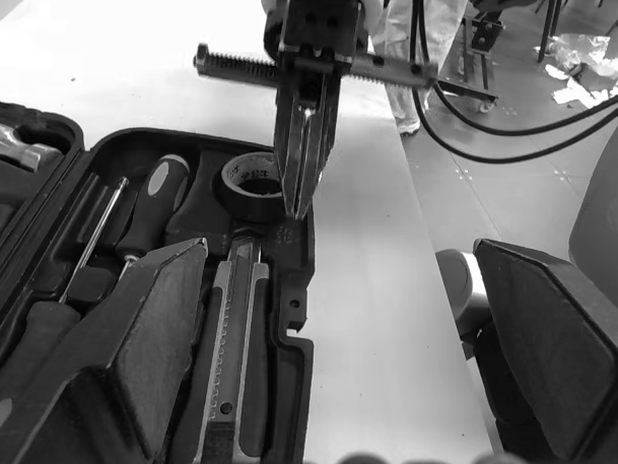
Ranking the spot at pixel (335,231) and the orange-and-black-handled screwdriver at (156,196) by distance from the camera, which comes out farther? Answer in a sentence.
Given the spot at pixel (335,231) and the orange-and-black-handled screwdriver at (156,196), the farther one from the lens is the spot at pixel (335,231).
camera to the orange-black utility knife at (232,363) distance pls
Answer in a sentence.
The orange-black utility knife at (232,363) is at a depth of 7.0 inches.
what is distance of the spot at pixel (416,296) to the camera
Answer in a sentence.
The camera's distance to the spot at pixel (416,296) comes out to 9.7 inches.
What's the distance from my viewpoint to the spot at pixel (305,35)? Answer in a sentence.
From the lens, the spot at pixel (305,35) is about 7.0 inches away.
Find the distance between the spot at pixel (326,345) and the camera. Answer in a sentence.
The picture puts the spot at pixel (326,345) at a depth of 8.6 inches.
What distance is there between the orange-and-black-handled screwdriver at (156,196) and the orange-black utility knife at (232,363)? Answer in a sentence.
Measured point to point, the orange-and-black-handled screwdriver at (156,196) and the orange-black utility knife at (232,363) are 4.4 inches apart.
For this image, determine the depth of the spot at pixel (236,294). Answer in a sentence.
Seen from the camera, the spot at pixel (236,294) lies at a depth of 8.0 inches.
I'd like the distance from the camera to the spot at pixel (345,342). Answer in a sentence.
From where the picture was taken, the spot at pixel (345,342) is about 8.7 inches away.
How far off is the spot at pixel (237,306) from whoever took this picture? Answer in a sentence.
From the viewpoint of this photo, the spot at pixel (237,306) is 7.8 inches away.
